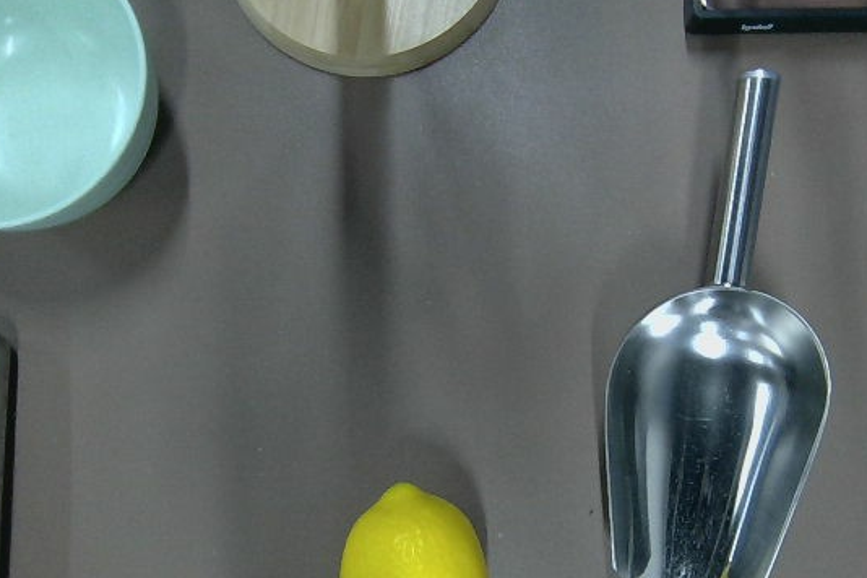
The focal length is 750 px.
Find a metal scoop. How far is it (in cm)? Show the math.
Location: (720, 377)
Endpoints: (630, 332), (812, 332)
Span in pixels = 812 - 630 = 182 px
Actual span ≈ 7.7 cm
Distance from the camera = focal length * actual span / span in pixels = 750 * 7.7 / 182 = 31.7 cm
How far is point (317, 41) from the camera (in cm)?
37.3
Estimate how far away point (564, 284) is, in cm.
37.2
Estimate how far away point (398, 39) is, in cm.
37.2
